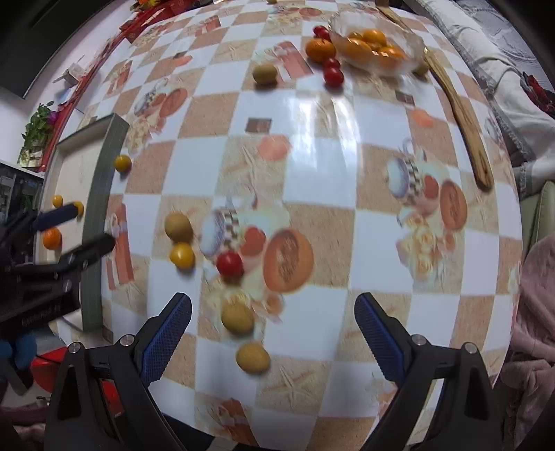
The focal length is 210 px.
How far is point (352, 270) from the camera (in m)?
0.165
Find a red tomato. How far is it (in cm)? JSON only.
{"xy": [228, 263], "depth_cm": 16.4}
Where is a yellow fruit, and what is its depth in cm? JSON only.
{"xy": [182, 256], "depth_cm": 17.3}
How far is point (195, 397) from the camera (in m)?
0.170
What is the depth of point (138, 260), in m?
0.197
